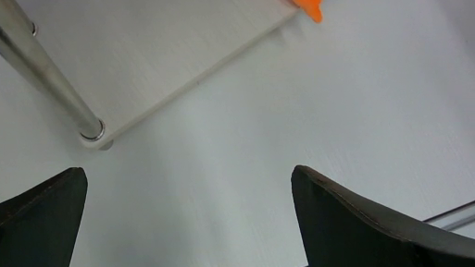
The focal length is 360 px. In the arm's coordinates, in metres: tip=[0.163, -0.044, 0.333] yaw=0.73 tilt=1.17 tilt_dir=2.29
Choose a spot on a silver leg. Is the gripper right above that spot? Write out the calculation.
Silver leg: at (0, 22)
Going straight down, the gripper lands at: (188, 220)
Offset right in the picture ≈ -0.096 m
Offset up in the picture ≈ 0.082 m
Picture right, in the arm's axes = (cos(yaw), sin(yaw)) = (cos(0.73), sin(0.73)) = (0.745, 0.667)
Picture up, in the arm's axes = (-sin(yaw), cos(yaw)) = (-0.667, 0.745)
Move = offset right × picture right + offset up × picture up = -0.096 × (0.745, 0.667) + 0.082 × (-0.667, 0.745) = (-0.126, -0.003) m
New position = tip + move = (0.163, -0.044) + (-0.126, -0.003) = (0.037, -0.047) m
Distance to move = √((-0.126)² + (-0.003)²) = 0.126 m
Lined up (within 0.02 m)? 0.126 ≥ 0.02, so no
